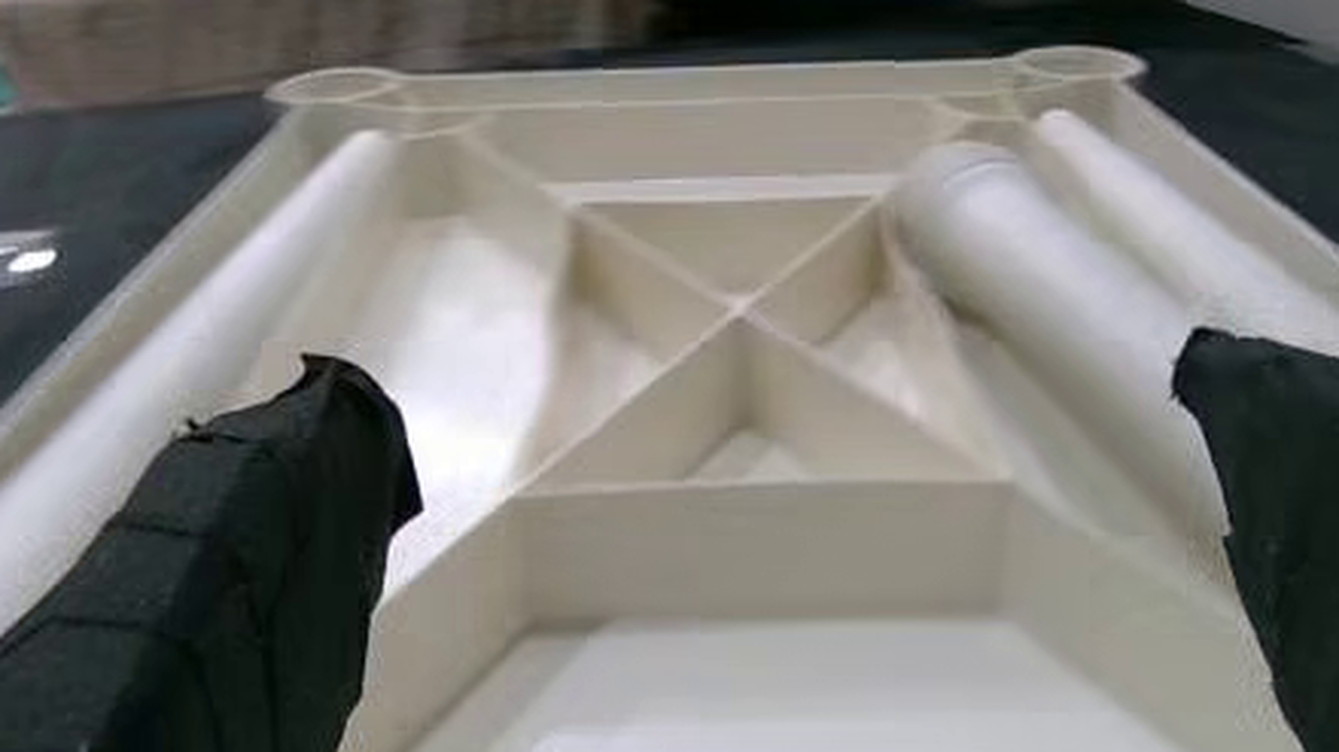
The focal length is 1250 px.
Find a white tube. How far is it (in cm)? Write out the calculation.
Position in the image: (1075, 309)
Edge pixels: (1045, 372), (1142, 271)
Span in the image = sqrt((1142 - 1045)^2 + (372 - 271)^2) = 140 px
True span: about 3.5 cm
Depth = focal length * true span / span in the image = 1250 * 3.5 / 140 = 31.2 cm
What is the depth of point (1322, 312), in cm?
27.7
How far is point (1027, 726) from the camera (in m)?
0.209
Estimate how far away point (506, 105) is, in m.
0.440
